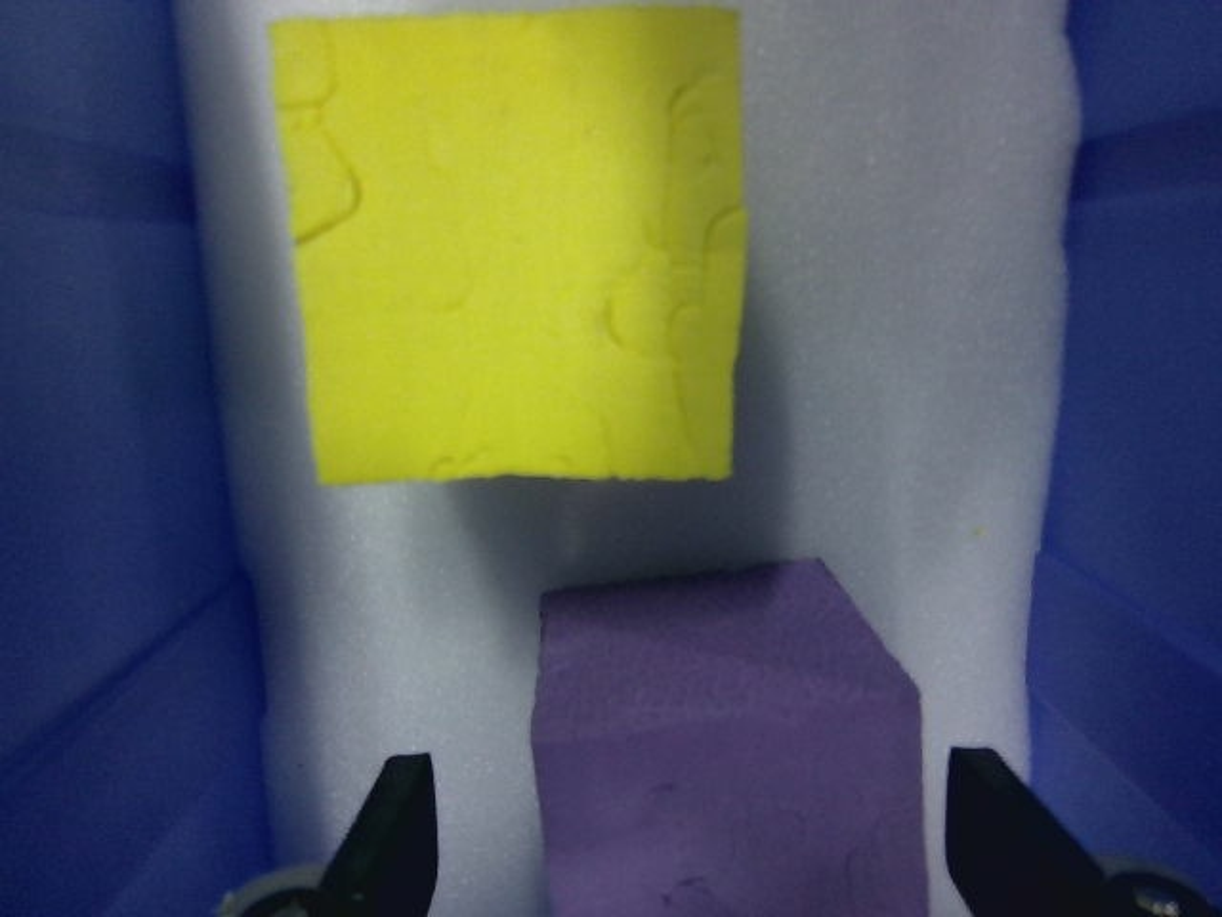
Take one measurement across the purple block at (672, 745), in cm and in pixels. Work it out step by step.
Actual size ≈ 5.8 cm
Opposite edges: (534, 750), (921, 736)
Size in pixels = √((921 - 534)² + (750 - 736)²) = 387 px
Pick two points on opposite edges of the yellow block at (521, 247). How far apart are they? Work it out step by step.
Actual size ≈ 5.9 cm
Opposite edges: (295, 256), (745, 239)
Size in pixels = √((745 - 295)² + (256 - 239)²) = 450 px
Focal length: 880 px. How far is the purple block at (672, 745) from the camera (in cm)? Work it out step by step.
Distance from the camera = focal length · actual size / size in pixels = 880 · 5.8 / 387 = 13.2 cm
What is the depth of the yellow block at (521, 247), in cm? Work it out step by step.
Distance from the camera = focal length · actual size / size in pixels = 880 · 5.9 / 450 = 11.5 cm
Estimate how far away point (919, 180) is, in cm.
17.2
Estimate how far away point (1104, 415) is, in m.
0.167
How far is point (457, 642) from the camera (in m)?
0.190
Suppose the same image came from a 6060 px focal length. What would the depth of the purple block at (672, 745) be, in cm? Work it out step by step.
Distance from the camera = focal length · actual size / size in pixels = 6060 · 5.8 / 387 = 90.8 cm
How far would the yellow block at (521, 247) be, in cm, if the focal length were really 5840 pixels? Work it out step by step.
Distance from the camera = focal length · actual size / size in pixels = 5840 · 5.9 / 450 = 76.6 cm
